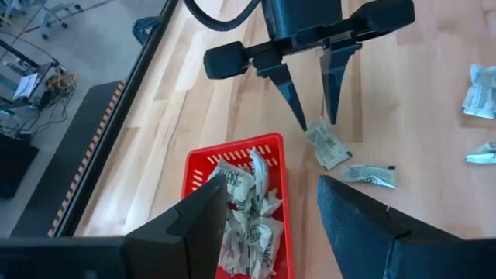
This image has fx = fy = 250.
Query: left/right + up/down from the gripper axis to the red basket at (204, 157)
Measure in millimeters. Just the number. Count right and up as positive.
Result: [-63, -59]
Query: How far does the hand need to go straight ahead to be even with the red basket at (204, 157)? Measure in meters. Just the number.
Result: 0.17
